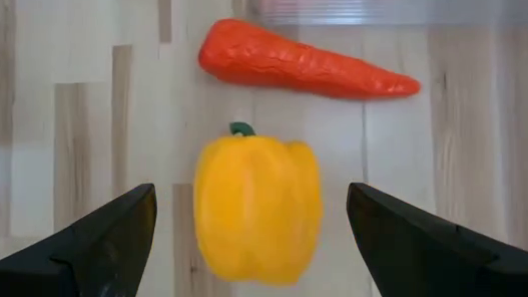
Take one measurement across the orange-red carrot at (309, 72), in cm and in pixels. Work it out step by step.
True span ~ 13.2 cm
Edge pixels: (204, 42), (397, 98)
Span in the image = sqrt((397 - 204)**2 + (98 - 42)**2) = 201 px
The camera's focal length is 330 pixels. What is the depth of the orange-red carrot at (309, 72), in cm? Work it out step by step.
Distance = focal length * true span / span in the image = 330 * 13.2 / 201 = 21.7 cm
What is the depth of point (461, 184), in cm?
21.2
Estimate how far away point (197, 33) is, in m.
0.231
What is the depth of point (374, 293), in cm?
21.2
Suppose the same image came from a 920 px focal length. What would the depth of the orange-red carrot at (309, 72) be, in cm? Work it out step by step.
Distance = focal length * true span / span in the image = 920 * 13.2 / 201 = 60.4 cm
